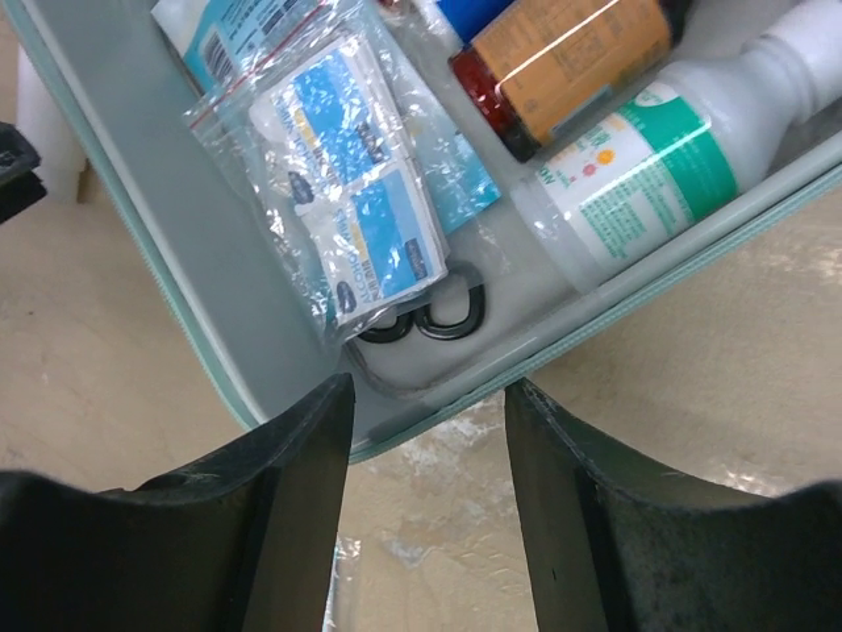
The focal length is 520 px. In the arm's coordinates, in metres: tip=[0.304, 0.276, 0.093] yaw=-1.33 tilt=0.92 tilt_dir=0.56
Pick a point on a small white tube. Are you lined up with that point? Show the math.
Small white tube: pixel (42, 124)
Spot straight below the gripper: (443, 380)
Gap right in the picture ≈ -0.234 m
Gap up in the picture ≈ 0.119 m
Picture right, in the arm's axes = (cos(yaw), sin(yaw)) = (cos(-1.33), sin(-1.33)) = (0.238, -0.971)
Picture up, in the arm's axes = (-sin(yaw), cos(yaw)) = (0.971, 0.238)
Move = gap right × picture right + gap up × picture up = -0.234 × (0.238, -0.971) + 0.119 × (0.971, 0.238) = (0.060, 0.256) m
Target = tip + move = (0.304, 0.276) + (0.060, 0.256) = (0.364, 0.532) m
Distance to move = √(0.060² + 0.256²) = 0.263 m
Lined up (within 0.02 m)? 0.263 ≥ 0.02, so no
